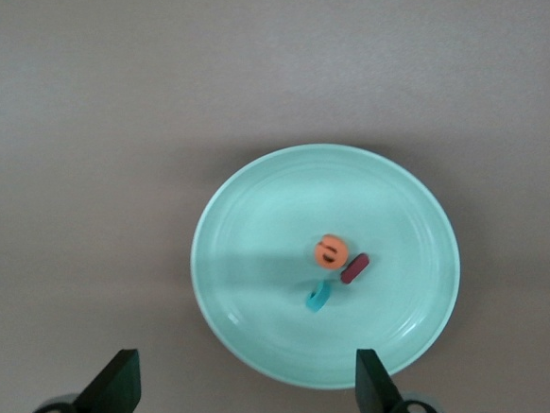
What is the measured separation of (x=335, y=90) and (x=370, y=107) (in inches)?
1.08

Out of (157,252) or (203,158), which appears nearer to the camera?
(203,158)

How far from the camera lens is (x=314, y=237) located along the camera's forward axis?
11.28 inches

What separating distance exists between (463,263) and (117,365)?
251 millimetres

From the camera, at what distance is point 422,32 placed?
24.5 centimetres

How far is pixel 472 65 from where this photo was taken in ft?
0.806

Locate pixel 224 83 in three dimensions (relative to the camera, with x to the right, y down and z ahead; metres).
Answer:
(-0.037, -0.090, 0.272)

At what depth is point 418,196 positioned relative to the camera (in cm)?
25.3

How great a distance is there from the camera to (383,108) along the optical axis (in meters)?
0.261

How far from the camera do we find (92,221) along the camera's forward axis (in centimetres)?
31.8

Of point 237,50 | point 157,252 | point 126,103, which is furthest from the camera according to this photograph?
point 157,252

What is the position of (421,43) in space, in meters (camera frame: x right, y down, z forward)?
(0.098, -0.109, 0.247)

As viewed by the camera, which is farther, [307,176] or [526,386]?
[526,386]

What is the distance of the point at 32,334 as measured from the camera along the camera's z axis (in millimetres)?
361

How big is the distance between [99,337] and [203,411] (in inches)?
4.92

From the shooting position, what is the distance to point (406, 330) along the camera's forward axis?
0.282 metres

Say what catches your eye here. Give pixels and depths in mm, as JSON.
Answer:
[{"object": "green plate", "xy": [269, 215], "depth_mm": 287}]

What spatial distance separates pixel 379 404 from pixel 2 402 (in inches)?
18.10
